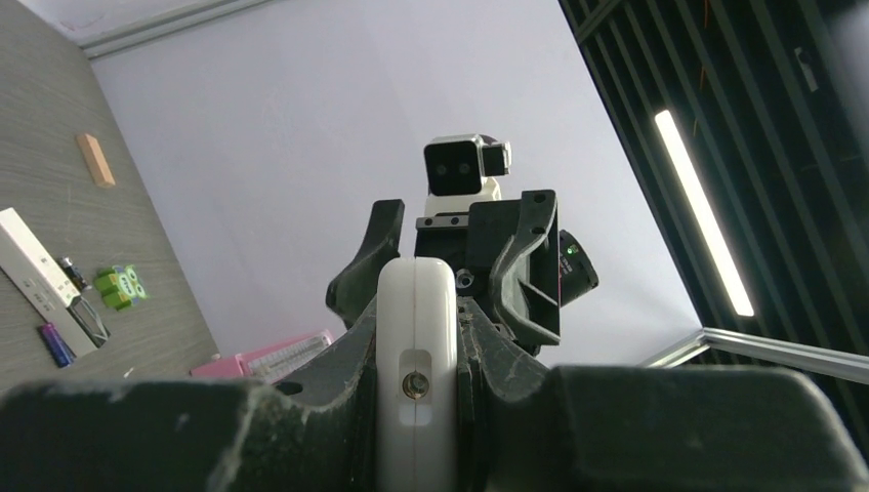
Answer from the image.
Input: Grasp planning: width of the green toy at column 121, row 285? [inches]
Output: 2.0 in
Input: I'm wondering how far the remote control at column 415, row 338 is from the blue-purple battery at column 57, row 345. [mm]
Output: 484 mm
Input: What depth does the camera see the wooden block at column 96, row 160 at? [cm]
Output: 62.2 cm
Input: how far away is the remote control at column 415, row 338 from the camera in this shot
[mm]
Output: 87 mm
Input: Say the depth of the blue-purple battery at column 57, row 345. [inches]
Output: 16.2 in
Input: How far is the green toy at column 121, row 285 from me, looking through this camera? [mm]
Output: 537 mm
